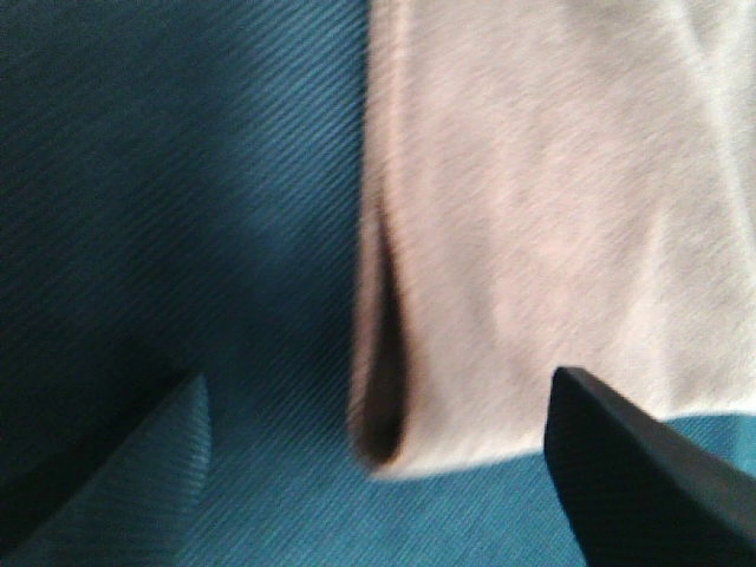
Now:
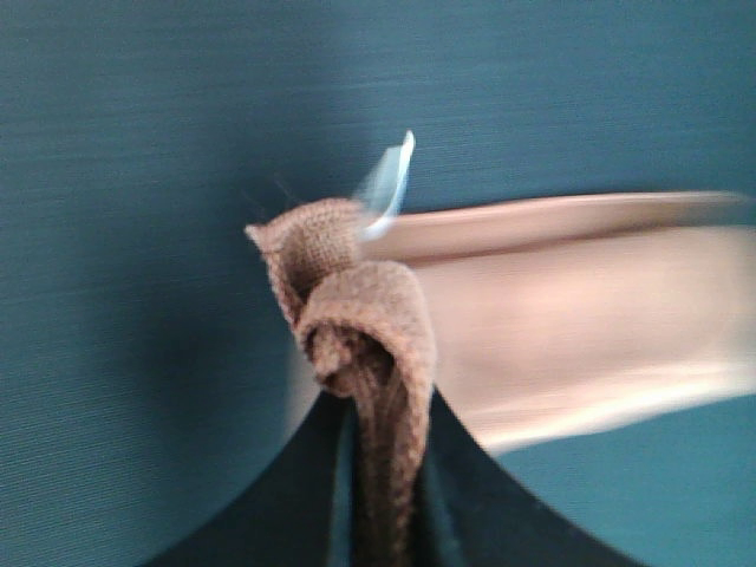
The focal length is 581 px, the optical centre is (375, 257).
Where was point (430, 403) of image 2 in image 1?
on the gripper
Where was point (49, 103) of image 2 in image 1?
out of view
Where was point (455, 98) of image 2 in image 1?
out of view
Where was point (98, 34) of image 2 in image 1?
out of view
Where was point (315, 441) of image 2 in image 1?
on the gripper
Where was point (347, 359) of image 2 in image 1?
moved
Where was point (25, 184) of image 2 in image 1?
out of view
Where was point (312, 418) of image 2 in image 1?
on the gripper
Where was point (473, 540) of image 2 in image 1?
on the gripper
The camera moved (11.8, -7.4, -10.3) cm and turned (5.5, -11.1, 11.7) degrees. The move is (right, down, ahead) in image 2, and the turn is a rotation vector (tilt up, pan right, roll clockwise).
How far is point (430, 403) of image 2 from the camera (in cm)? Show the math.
In image 1: it moves with the camera, so can't triangulate
Depth ≈ 9.9 cm
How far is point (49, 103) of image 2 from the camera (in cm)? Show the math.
In image 1: out of view, so can't triangulate
Depth ≈ 22.7 cm
